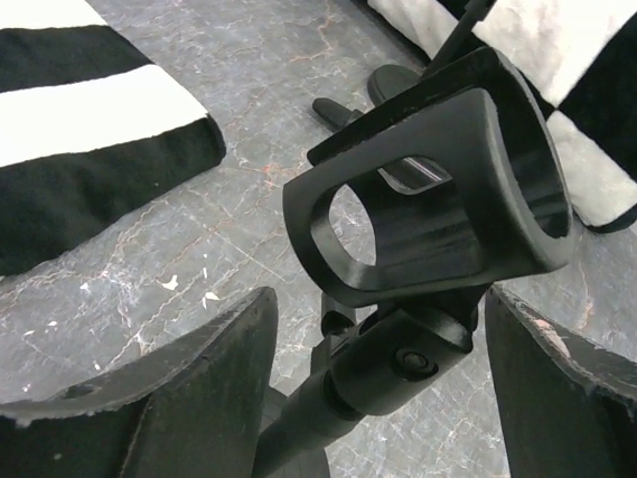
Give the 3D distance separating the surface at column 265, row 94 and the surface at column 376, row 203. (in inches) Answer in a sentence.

Taking depth into account, the surface at column 265, row 94 and the surface at column 376, row 203 are 14.8 inches apart.

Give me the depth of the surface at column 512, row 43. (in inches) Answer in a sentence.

The depth of the surface at column 512, row 43 is 20.5 inches.

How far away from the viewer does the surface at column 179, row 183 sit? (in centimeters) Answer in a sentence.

The camera sees the surface at column 179, row 183 at a depth of 35.3 centimeters.

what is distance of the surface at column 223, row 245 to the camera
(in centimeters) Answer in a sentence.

The surface at column 223, row 245 appears at a camera distance of 34.4 centimeters.

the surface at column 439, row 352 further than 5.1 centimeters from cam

Yes

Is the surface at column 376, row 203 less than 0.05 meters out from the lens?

No

